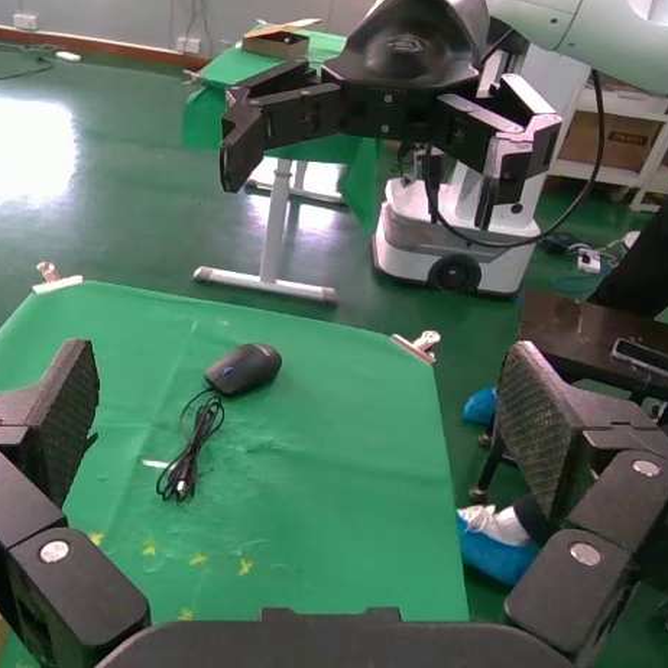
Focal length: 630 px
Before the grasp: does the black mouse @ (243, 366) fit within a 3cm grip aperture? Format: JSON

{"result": false}

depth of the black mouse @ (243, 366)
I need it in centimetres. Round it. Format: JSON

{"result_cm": 76}

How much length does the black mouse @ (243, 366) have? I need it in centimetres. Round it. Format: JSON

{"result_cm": 10}

